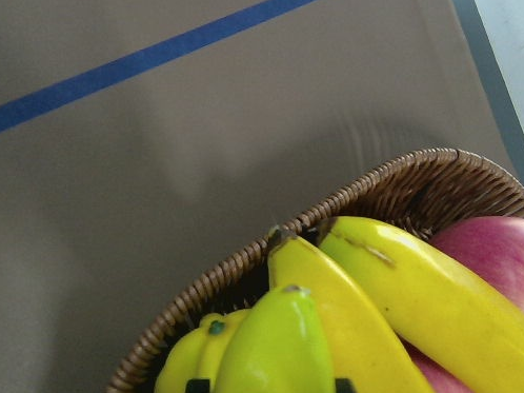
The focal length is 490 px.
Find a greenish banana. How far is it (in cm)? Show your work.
Position in the image: (275, 348)
Edge pixels: (230, 340), (326, 340)
Apparent size = 326 - 230 = 96 px
Physical size ~ 2.8 cm
Depth = focal length * physical size / apparent size = 490 * 2.8 / 96 = 14.3 cm
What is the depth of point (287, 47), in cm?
27.0
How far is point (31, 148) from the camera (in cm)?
21.0
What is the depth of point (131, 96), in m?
0.230
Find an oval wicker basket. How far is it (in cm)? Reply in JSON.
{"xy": [416, 171], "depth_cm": 25.6}
